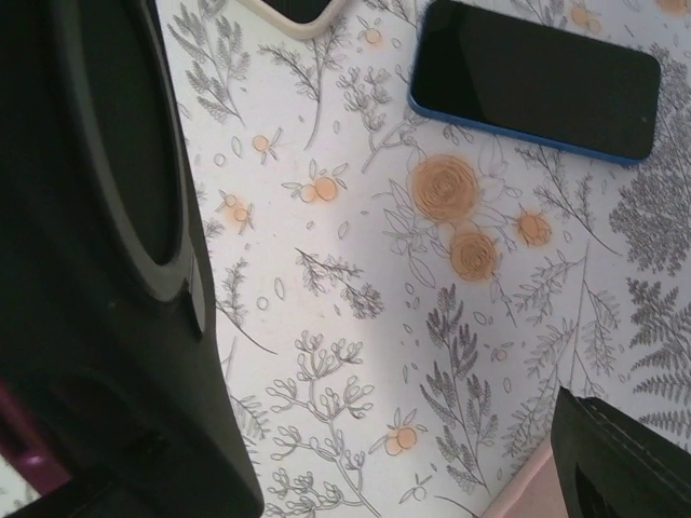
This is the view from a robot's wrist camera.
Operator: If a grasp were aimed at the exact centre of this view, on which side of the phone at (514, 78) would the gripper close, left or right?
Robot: left
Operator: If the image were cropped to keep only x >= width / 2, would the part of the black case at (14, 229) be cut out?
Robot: yes
